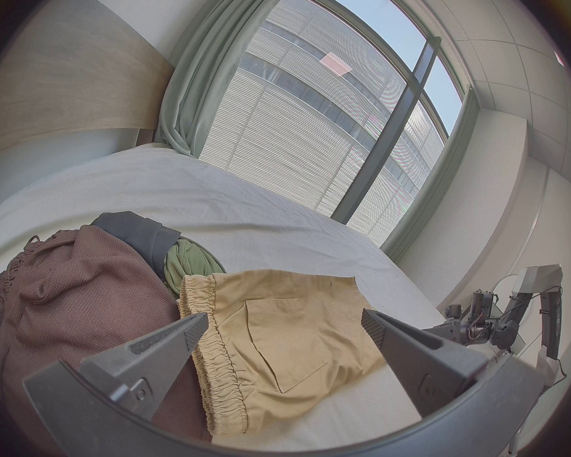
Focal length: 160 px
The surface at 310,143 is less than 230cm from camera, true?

Yes

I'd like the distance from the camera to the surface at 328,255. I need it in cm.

60.7cm

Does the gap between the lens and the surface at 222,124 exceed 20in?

Yes

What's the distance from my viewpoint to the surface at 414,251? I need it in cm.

171.1cm

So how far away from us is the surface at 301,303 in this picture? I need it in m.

0.289m

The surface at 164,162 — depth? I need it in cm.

57.7cm

